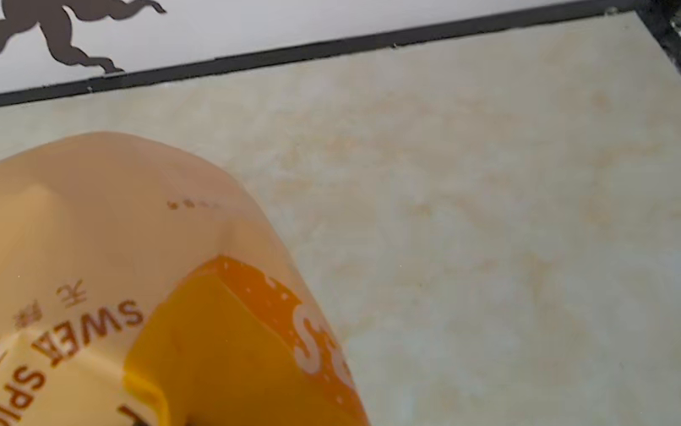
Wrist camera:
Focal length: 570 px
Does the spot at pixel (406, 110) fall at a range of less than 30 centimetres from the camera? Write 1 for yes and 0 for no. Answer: 0
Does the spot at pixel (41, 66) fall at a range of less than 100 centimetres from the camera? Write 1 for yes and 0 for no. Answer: 1
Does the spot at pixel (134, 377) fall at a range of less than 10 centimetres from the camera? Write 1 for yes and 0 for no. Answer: 1
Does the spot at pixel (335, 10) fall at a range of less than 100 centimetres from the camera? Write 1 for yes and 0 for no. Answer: 1
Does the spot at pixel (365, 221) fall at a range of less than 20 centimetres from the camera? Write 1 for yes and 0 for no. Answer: 0
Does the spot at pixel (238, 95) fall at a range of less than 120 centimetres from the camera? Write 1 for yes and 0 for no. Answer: 1
